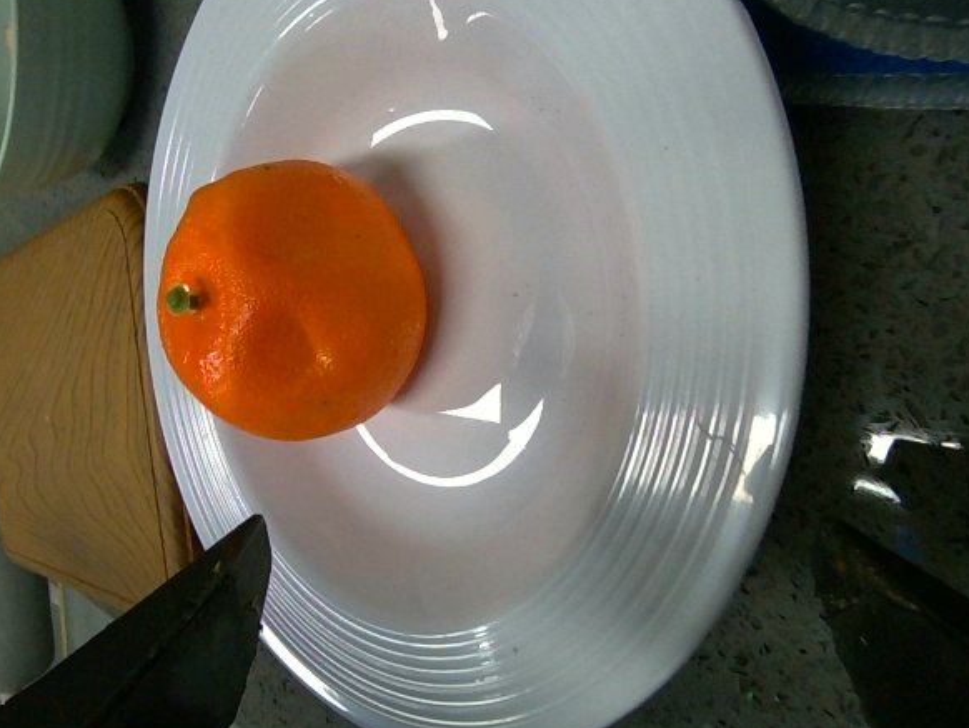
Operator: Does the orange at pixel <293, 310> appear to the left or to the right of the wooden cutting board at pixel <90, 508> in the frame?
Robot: right
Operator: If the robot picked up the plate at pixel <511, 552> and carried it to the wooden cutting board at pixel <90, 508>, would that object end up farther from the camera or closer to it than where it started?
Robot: farther
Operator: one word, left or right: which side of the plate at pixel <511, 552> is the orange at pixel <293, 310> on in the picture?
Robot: left
